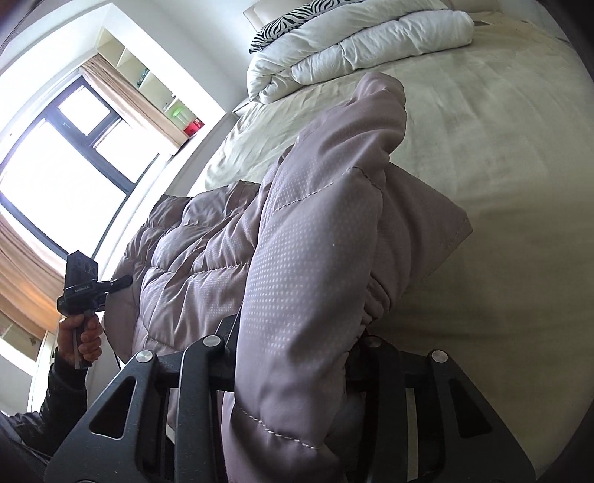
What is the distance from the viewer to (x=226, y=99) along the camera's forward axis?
171.6 centimetres

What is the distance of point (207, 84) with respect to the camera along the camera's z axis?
61.34 inches

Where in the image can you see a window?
(62, 155)

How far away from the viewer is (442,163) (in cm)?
23.9

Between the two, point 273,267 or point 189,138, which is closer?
point 273,267

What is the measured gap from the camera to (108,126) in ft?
5.252

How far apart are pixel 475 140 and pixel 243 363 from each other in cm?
37.1

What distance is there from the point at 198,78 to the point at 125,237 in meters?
1.484

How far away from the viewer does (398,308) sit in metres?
0.178

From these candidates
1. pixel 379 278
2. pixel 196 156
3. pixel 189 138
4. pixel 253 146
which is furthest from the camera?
pixel 189 138

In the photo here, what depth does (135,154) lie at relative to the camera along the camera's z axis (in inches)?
74.61

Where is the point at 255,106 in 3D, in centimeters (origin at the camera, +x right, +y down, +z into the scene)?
(-17.3, -65.1, 99.2)

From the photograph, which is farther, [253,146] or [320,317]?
[253,146]

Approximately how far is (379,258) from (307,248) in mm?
35

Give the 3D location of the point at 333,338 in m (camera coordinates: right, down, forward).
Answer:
(0.012, 0.028, 0.059)

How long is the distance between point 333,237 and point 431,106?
16.95 inches

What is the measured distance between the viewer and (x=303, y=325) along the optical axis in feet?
0.195

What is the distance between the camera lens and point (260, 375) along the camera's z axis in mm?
60
